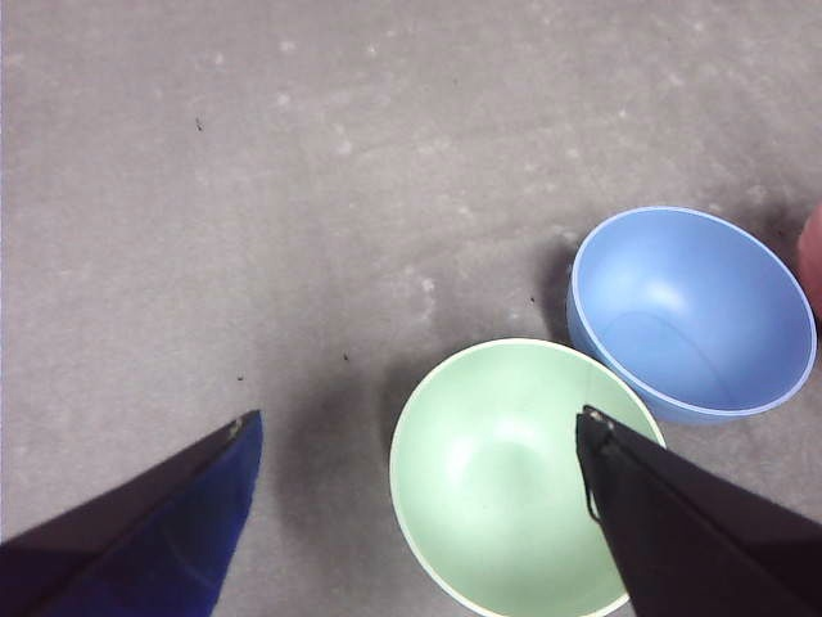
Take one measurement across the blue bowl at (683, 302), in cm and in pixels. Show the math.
Physical size: about 14.7 cm
Opposite edges: (594, 231), (789, 398)
Apparent size = sqrt((789 - 594)^2 + (398 - 231)^2) = 257 px
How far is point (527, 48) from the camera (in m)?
0.58
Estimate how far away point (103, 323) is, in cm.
42.7
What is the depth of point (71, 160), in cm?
50.0
